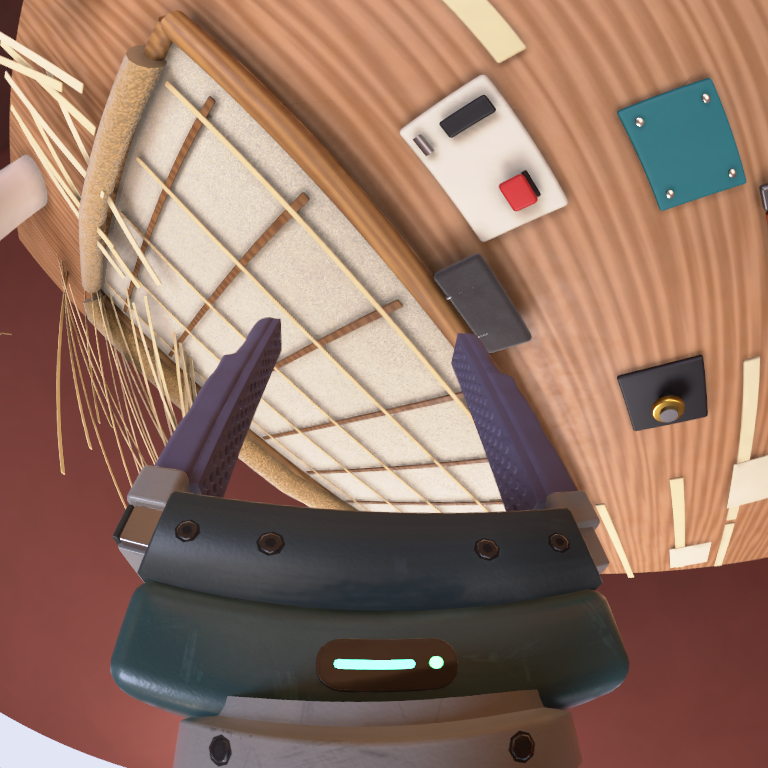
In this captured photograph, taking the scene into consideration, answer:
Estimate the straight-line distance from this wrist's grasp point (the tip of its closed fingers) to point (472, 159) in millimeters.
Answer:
228

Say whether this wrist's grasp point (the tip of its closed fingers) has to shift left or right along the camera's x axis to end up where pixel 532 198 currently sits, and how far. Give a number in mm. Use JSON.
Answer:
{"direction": "right", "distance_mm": 135}

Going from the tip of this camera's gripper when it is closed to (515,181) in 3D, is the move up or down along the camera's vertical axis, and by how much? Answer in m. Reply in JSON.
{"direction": "up", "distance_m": 0.152}

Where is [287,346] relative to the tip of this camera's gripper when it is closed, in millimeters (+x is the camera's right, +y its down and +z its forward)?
(-151, -42, 415)

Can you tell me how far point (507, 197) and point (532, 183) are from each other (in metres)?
0.027

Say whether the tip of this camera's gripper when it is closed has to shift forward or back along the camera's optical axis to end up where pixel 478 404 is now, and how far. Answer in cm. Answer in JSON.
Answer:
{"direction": "back", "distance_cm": 3.5}

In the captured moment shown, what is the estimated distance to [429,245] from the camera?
37.4 cm

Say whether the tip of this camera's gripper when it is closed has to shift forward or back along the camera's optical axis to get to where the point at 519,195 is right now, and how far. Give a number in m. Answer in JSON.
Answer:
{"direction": "forward", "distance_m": 0.103}

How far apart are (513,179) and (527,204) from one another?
0.026 m

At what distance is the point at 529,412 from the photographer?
11.4 centimetres

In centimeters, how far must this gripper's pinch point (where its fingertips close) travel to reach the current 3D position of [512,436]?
8.6

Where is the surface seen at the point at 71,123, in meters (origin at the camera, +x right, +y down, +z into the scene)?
(-0.477, -0.397, 0.302)

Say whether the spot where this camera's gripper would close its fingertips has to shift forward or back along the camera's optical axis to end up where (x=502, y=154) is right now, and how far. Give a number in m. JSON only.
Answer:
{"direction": "forward", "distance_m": 0.095}

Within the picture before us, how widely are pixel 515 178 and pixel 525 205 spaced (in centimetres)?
2.6

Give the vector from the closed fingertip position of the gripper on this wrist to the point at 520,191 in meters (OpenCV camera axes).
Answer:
(0.124, -0.145, 0.100)

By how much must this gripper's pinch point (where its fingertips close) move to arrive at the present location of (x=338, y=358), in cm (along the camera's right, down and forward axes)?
(-6.3, -1.9, 38.9)

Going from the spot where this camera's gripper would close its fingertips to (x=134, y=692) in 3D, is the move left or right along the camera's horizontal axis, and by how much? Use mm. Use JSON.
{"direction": "left", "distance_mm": 27}

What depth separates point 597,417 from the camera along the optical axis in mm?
464

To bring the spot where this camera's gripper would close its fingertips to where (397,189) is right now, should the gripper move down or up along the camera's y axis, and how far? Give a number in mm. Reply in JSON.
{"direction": "up", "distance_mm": 179}

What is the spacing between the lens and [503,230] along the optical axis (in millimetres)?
319
